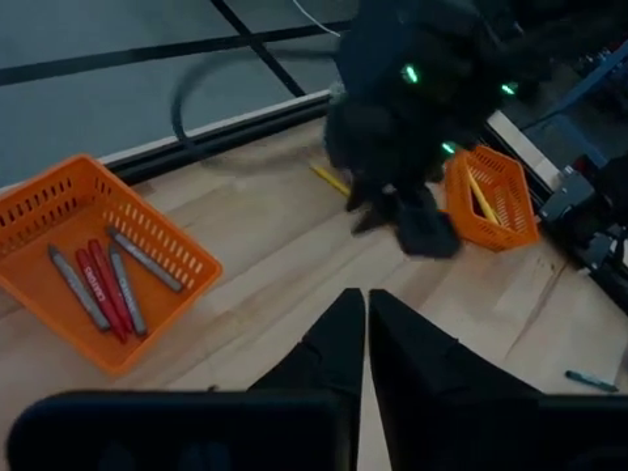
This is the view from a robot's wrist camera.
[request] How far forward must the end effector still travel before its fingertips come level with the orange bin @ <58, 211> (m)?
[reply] 0.240 m.
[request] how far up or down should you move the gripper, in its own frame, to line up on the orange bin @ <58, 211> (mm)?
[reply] 42 mm down.
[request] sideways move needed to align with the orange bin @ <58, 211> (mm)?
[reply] 240 mm to the left.
